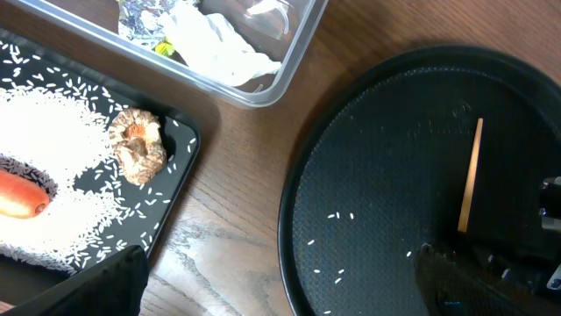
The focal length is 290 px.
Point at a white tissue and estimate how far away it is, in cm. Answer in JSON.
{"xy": [221, 57], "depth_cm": 24.5}
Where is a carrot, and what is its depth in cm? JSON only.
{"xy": [24, 198], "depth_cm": 22.7}
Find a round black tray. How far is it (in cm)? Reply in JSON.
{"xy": [372, 194], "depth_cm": 28.4}
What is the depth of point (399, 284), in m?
0.287
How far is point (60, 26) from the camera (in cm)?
25.1
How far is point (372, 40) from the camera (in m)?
0.289
